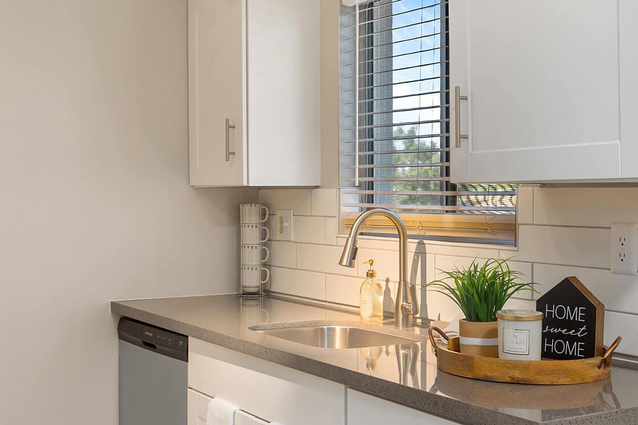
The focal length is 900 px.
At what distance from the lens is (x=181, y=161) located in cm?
374

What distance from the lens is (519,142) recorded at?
2223 millimetres

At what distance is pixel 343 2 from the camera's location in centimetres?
337

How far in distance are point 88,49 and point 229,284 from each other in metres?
1.15

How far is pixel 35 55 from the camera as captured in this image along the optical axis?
336 cm

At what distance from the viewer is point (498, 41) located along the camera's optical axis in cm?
227

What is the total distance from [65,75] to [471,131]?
5.81 ft

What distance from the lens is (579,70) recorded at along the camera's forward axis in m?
2.07

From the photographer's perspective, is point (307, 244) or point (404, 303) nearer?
point (404, 303)

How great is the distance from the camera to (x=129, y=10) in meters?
3.58

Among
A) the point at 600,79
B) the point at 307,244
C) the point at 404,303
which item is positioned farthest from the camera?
the point at 307,244

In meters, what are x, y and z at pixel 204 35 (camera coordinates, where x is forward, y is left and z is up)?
(3.59, 0.46, 0.72)

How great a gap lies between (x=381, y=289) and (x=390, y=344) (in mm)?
365

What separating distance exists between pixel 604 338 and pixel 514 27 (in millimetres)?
832

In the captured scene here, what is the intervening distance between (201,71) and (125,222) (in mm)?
685

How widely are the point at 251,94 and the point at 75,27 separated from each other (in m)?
0.76

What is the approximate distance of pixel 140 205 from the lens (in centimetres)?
362

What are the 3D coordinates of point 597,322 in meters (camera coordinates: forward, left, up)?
(2.16, -0.64, -0.25)

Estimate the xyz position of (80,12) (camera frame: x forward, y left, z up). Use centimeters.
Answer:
(346, 94, 79)

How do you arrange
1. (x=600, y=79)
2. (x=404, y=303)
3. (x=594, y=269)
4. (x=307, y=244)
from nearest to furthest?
(x=600, y=79), (x=594, y=269), (x=404, y=303), (x=307, y=244)

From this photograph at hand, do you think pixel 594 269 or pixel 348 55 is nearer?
pixel 594 269

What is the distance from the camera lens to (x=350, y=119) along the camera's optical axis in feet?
11.2

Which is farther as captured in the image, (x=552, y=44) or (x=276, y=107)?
(x=276, y=107)
